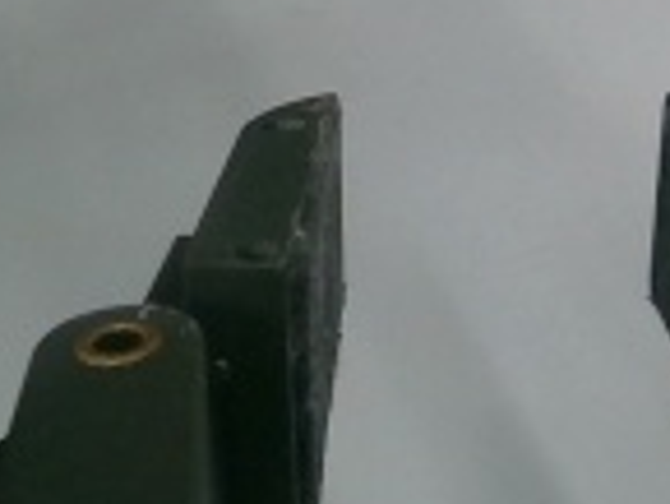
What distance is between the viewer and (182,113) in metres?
0.256

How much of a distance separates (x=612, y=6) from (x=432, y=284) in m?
0.081

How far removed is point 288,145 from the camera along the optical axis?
97 mm

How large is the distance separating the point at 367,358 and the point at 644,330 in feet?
0.178

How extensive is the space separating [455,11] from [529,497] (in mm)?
120

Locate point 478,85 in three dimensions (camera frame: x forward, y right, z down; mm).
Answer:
(229, 34, -39)

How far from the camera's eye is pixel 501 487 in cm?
18.2

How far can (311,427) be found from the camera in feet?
0.273

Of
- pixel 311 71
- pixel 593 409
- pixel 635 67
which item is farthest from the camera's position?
pixel 311 71

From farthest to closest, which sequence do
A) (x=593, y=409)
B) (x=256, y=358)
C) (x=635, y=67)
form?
1. (x=635, y=67)
2. (x=593, y=409)
3. (x=256, y=358)

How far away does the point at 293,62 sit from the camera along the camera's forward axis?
252mm

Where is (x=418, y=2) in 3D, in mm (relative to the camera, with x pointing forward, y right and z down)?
(249, 21, -63)

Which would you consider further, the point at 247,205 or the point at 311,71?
the point at 311,71

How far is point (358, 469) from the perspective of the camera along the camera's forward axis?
0.632 ft

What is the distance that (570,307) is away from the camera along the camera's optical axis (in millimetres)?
194

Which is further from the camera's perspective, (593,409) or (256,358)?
(593,409)

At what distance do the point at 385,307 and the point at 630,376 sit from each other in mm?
51

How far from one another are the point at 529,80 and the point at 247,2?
0.282 feet

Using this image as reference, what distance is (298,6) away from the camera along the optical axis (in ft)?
0.860

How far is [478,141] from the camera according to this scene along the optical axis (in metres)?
0.221

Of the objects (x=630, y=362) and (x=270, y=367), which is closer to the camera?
(x=270, y=367)

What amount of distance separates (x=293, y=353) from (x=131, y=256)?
0.537ft

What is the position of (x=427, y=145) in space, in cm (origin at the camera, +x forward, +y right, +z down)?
(22.5, 2.1, -2.4)
